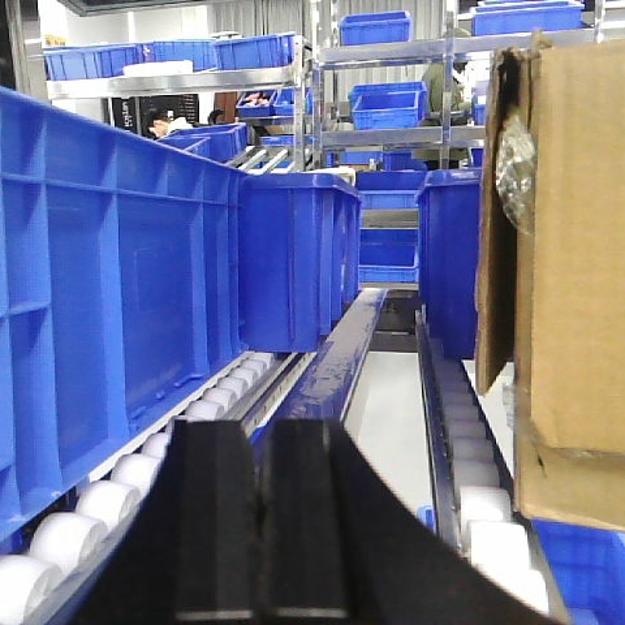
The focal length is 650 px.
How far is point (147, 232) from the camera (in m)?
0.387
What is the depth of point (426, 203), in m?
0.583
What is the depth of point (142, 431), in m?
0.361
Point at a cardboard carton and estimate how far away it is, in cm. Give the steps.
Pixel: (602, 259)
Edge pixels: (574, 46), (574, 522)
Span in pixels = 522 − 46 = 476 px
Actual span ≈ 19.0 cm
Depth = focal length × actual span ÷ span in pixels = 650 × 19.0 ÷ 476 = 25.9 cm
